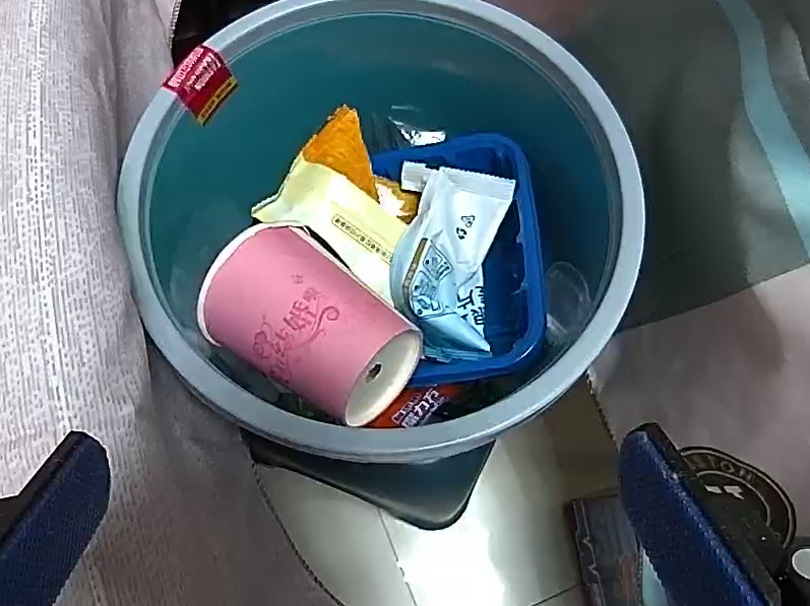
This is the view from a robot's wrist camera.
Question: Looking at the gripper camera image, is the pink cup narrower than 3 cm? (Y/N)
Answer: N

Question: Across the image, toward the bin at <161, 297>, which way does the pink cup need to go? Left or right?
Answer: left

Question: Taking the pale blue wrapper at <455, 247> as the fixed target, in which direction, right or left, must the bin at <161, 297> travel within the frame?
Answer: right

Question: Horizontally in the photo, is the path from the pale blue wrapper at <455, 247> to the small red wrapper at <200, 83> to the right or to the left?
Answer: left

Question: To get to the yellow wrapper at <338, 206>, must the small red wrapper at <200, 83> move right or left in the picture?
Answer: right

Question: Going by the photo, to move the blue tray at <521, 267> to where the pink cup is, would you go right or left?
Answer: left

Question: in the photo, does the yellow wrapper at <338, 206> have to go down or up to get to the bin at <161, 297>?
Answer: down

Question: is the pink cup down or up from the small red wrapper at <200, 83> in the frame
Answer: down

